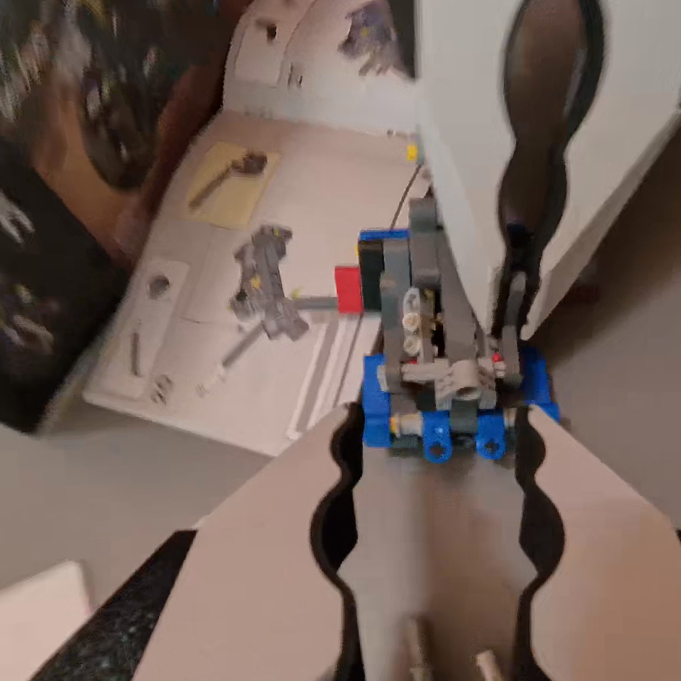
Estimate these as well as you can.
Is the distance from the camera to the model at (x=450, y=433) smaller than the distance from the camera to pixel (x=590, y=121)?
No

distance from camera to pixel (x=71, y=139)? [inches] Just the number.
8.3

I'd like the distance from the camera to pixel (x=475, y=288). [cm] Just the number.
16.0

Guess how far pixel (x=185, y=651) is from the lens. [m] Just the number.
0.072

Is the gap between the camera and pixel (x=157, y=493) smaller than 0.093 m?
No

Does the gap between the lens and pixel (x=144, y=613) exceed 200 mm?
No

